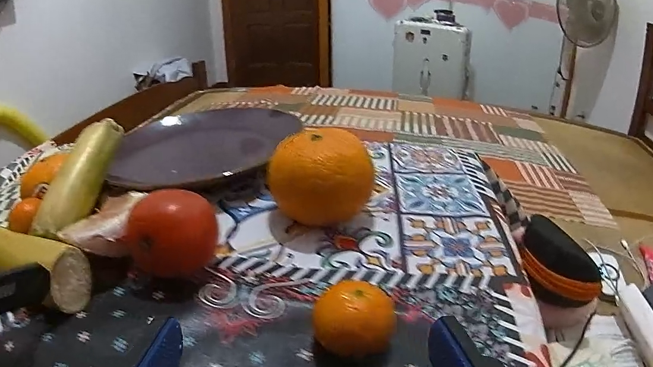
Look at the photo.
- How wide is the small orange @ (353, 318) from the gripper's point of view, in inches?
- ~1.4 inches
